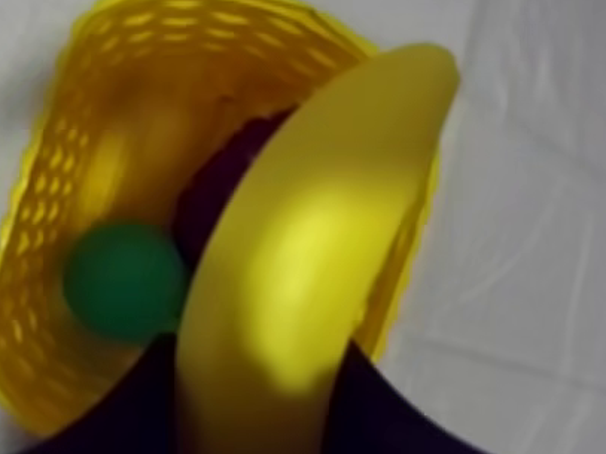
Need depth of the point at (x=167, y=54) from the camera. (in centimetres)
~29.4 centimetres.
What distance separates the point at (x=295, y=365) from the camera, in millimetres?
~99 millimetres.
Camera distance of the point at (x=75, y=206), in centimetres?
~29.4 centimetres.
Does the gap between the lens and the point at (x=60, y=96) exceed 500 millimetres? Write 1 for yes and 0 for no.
0
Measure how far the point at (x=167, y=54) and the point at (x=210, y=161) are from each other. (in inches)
~2.5 inches.
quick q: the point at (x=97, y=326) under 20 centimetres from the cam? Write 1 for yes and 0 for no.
0
